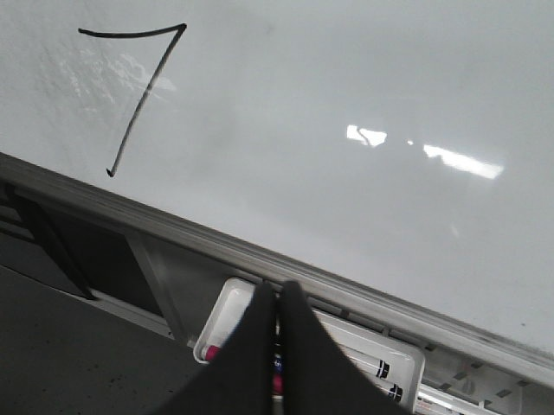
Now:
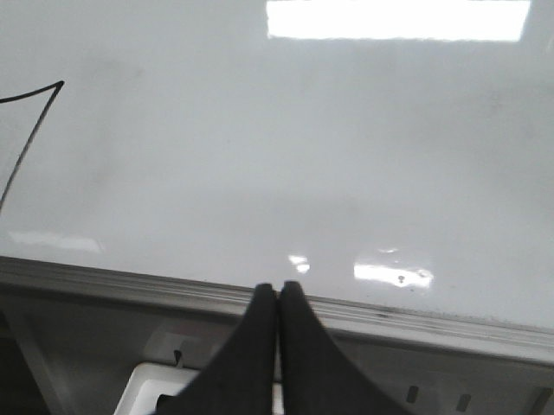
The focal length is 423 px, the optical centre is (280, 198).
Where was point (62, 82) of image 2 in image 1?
[185, 25]
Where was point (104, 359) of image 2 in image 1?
[200, 265]
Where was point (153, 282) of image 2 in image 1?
[263, 255]
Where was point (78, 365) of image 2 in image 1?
[176, 262]
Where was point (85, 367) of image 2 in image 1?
[182, 265]
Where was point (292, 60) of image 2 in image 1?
[460, 43]
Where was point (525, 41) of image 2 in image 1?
out of view
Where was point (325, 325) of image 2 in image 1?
[424, 335]
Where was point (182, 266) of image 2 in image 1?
[292, 246]
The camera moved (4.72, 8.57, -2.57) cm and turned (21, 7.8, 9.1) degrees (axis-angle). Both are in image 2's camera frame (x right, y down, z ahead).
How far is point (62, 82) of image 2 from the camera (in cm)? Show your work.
Same point in image 1: (185, 25)
Lens distortion: small
With the camera's turn undone = (185, 25) rotated by (-21, -7.8, -9.1) degrees = (117, 206)
Parallax in y = 206 − 82 = 124 px
Pixels from centre = 206 − 198 = 8 px
Depth = (focal length × move down − pixels from centre × move ahead) / parallax = (423 × 8.57 − 8 × (-2.57)) / 124 = (3625.11 − (-20.56)) / 124 = 3645.67 / 124 = 29.4 cm
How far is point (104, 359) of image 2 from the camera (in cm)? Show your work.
Same point in image 1: (200, 265)
Lens distortion: small
With the camera's turn undone = (200, 265) rotated by (-21, -7.8, -9.1) degrees = (149, 468)
Parallax in y = 468 − 359 = 109 px
Pixels from centre = 468 − 198 = 270 px
Depth = (focal length × move down − pixels from centre × move ahead) / parallax = (423 × 8.57 − 270 × (-2.57)) / 109 = (3625.11 − (-693.9)) / 109 = 4319.01 / 109 = 39.6 cm
